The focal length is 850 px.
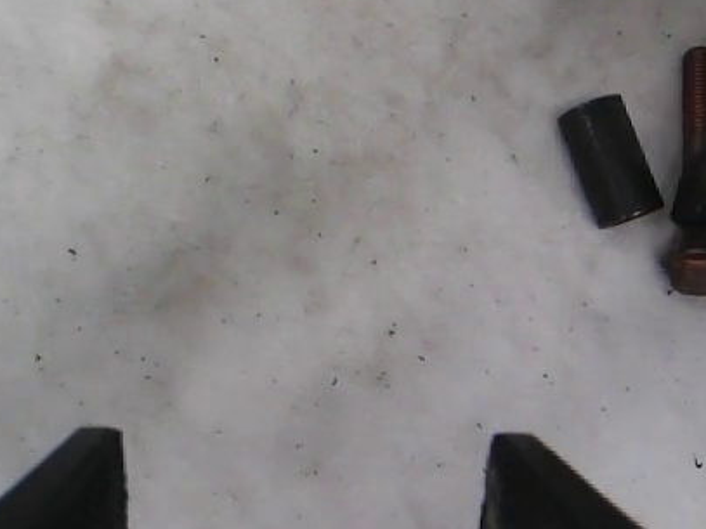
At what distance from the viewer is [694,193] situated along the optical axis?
236 mm

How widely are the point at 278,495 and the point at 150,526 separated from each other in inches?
1.24

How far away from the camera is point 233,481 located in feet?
0.688

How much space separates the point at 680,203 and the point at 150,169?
14.5 cm

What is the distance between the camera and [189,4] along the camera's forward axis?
228 mm

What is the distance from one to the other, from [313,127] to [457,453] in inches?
3.70

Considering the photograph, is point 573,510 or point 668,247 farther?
point 668,247

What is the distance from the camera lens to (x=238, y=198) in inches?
8.74

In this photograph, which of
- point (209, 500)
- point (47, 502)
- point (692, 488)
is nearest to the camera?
point (47, 502)

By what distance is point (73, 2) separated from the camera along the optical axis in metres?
0.220

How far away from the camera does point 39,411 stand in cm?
20.1

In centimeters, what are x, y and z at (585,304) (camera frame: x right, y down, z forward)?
(6.4, 1.1, 24.2)

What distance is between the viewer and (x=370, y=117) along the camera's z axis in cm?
23.5

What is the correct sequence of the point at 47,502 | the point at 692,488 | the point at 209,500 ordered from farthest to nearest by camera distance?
1. the point at 692,488
2. the point at 209,500
3. the point at 47,502

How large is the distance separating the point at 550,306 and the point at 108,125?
0.128 meters

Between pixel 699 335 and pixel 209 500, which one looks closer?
pixel 209 500

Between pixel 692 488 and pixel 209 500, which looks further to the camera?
pixel 692 488

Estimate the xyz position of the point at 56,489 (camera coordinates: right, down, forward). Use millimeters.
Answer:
(-33, 25, 93)

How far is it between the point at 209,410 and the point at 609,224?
11.9cm

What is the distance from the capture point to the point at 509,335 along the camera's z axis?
0.770 ft

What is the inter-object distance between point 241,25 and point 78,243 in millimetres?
74

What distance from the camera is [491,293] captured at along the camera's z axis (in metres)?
0.235

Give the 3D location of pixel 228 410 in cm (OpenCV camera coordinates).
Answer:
(-3.1, 3.6, 21.2)
